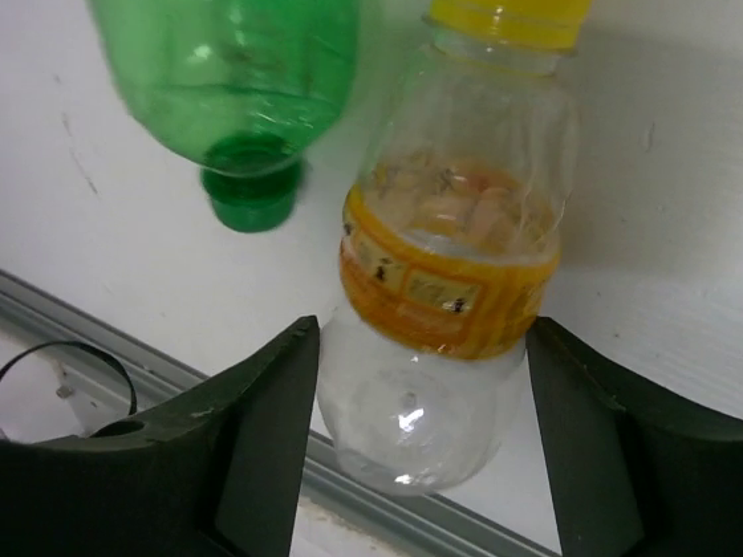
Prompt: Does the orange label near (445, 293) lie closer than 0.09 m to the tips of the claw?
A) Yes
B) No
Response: A)

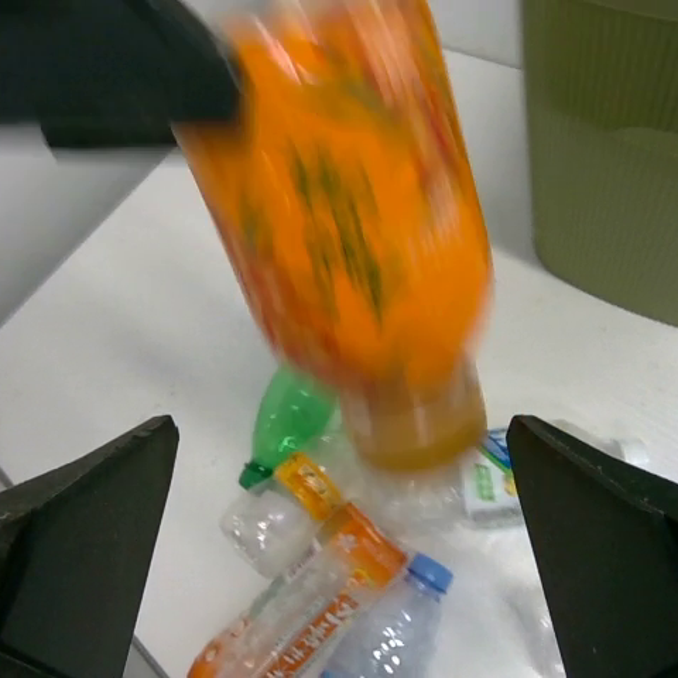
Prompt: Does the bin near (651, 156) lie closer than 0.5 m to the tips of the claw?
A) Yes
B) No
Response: A)

